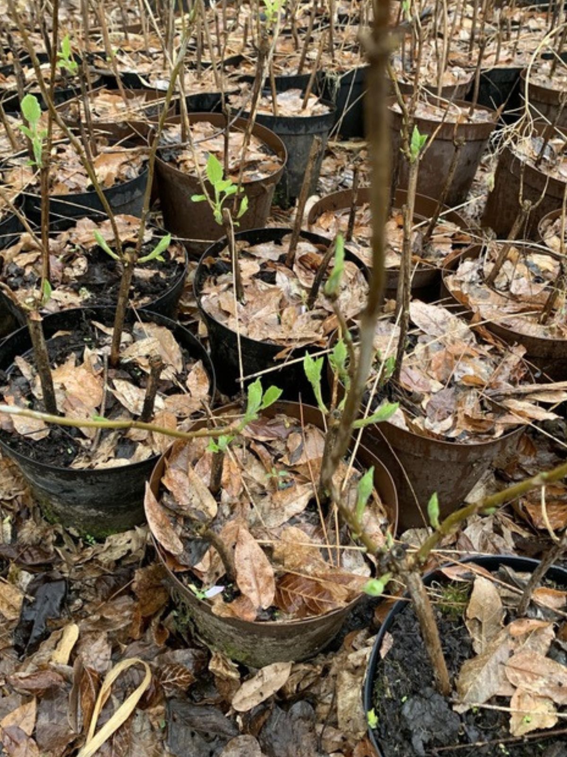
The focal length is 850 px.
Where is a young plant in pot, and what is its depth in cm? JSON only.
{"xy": [269, 522], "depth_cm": 82.9}
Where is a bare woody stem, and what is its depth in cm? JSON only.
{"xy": [302, 200], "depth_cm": 98.7}
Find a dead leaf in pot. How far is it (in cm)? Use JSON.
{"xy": [253, 570], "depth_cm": 77.8}
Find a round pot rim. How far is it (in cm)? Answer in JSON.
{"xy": [254, 622], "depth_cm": 72.8}
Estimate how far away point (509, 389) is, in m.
0.911
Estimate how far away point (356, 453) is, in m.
0.873
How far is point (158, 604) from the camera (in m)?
0.894
